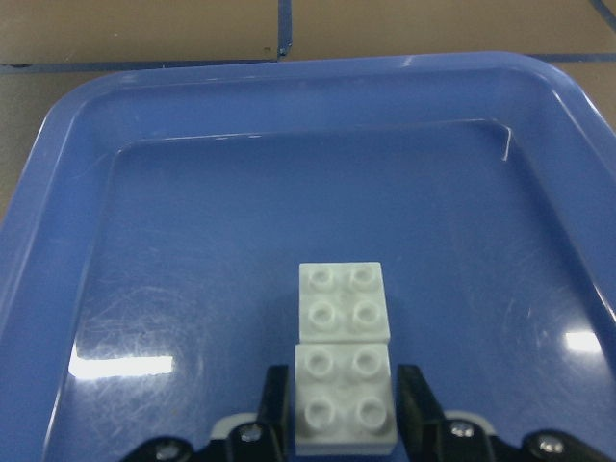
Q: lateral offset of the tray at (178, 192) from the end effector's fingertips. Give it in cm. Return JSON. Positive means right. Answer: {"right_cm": -7.8}
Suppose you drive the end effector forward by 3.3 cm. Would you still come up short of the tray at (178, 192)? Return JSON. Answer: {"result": true}
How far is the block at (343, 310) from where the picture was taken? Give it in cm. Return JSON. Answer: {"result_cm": 16.1}
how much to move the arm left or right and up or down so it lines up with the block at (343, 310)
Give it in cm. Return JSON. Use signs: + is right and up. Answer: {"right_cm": 0.0, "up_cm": 3.0}
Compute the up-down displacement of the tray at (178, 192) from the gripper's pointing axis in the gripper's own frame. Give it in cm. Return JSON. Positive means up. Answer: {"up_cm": 7.2}
